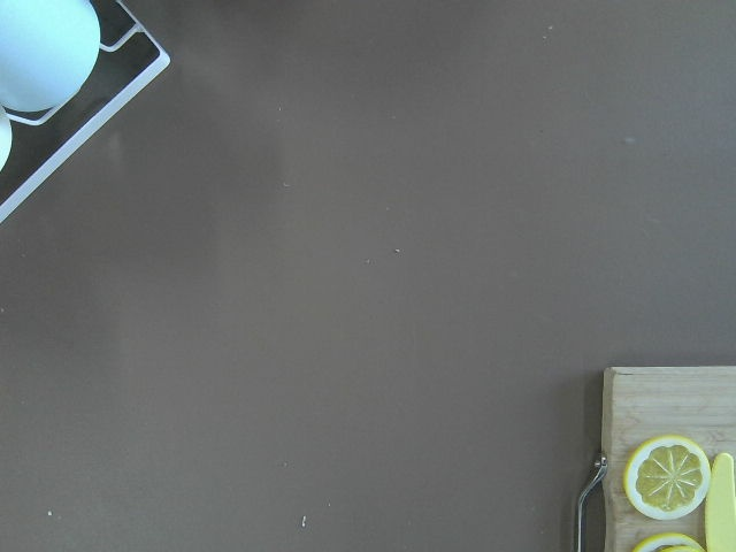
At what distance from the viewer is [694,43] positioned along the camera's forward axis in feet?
1.197

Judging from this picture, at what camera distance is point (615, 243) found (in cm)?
37.5

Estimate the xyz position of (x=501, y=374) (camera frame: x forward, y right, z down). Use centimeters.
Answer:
(38.2, 9.6, 6.9)

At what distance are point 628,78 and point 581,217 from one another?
0.100 metres

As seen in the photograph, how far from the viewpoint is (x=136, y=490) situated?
1.280 ft

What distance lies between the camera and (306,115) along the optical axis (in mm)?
372

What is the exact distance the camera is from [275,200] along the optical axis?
0.376 metres

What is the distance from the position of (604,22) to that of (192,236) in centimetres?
32.2

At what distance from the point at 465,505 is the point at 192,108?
1.127 feet

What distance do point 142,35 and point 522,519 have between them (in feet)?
1.434

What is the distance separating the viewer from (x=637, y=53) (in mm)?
366

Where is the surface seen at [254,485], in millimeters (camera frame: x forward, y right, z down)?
(388, -82, 151)

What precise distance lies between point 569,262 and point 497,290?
0.054m

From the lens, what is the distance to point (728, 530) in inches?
14.21

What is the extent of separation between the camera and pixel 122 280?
0.381m

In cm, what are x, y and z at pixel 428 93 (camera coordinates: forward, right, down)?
(37.0, 4.2, -12.8)

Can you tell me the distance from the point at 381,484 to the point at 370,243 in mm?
175

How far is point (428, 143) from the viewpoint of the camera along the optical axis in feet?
1.222
